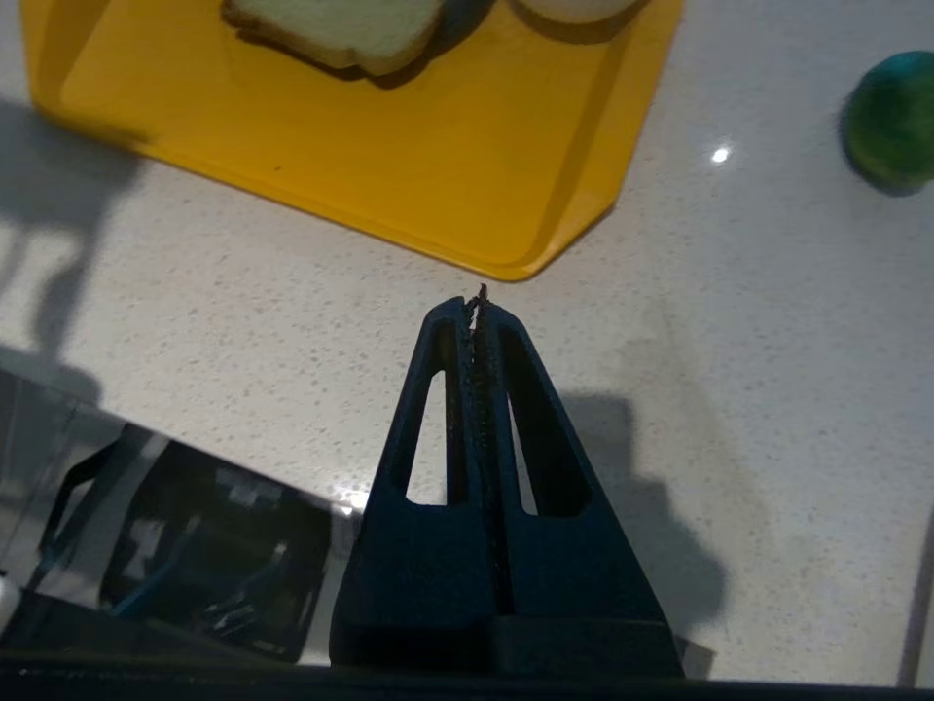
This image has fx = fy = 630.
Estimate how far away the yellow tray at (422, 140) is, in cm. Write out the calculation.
Actual size ≈ 33.9 cm
Opposite edges: (105, 140), (634, 140)
Size in the image = 634 - 105 = 529 px
Depth = focal length × actual size / size in the image = 630 × 33.9 / 529 = 40.4 cm
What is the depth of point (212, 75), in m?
0.434
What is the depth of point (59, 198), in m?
0.425
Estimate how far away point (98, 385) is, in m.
0.395
